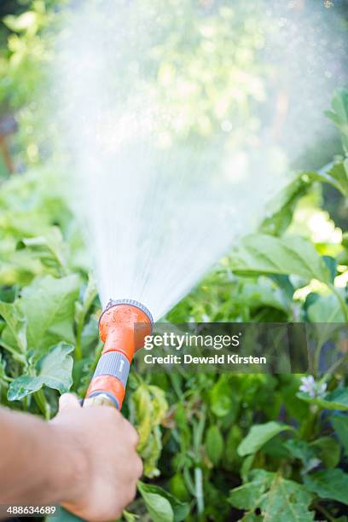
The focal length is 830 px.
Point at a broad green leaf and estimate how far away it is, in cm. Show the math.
Pixel: (279, 258)
Edge pixels: (233, 252), (324, 263)
Apparent size = sqrt((324 - 233)^2 + (263 - 252)^2) = 92 px
Actual size ≈ 11.3 cm
Distance = focal length * actual size / apparent size = 830 * 11.3 / 92 = 101.9 cm
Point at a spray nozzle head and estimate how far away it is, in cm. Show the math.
Pixel: (124, 326)
Edge pixels: (115, 350), (134, 300)
Apparent size = sqrt((134 - 115)^2 + (350 - 300)^2) = 53 px
Actual size ≈ 4.9 cm
Distance = focal length * actual size / apparent size = 830 * 4.9 / 53 = 76.7 cm
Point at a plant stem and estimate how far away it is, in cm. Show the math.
Pixel: (199, 490)
Edge pixels: (197, 466), (200, 514)
Apparent size = sqrt((200 - 197)^2 + (514 - 466)^2) = 48 px
Actual size ≈ 6.0 cm
Distance = focal length * actual size / apparent size = 830 * 6.0 / 48 = 103.8 cm
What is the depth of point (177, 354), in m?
1.040
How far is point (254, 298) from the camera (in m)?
1.142
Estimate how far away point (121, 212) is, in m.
1.060
